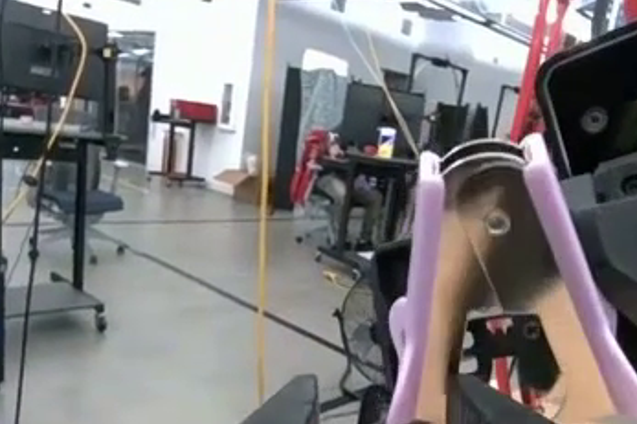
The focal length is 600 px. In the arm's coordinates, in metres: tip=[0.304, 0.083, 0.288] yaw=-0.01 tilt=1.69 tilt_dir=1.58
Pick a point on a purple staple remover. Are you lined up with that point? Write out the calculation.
Purple staple remover: pixel (503, 268)
Where the gripper would land if lowered straight down: (379, 394)
Error right in the picture ~ 0.016 m
Error up in the picture ~ -0.003 m
Picture right, in the arm's axes = (cos(yaw), sin(yaw)) = (cos(-0.01), sin(-0.01)) = (1.000, -0.010)
Picture up, in the arm's axes = (-sin(yaw), cos(yaw)) = (0.010, 1.000)
Move = error right * picture right + error up * picture up = 0.016 * (1.000, -0.010) + (-0.003) * (0.010, 1.000) = (0.016, -0.003) m
Target = tip + move = (0.304, 0.083) + (0.016, -0.003) = (0.320, 0.080) m
Distance to move = sqrt(0.016**2 + (-0.003)**2) = 0.016 m
Lined up (within 0.02 m)? 0.016 < 0.02, so yes
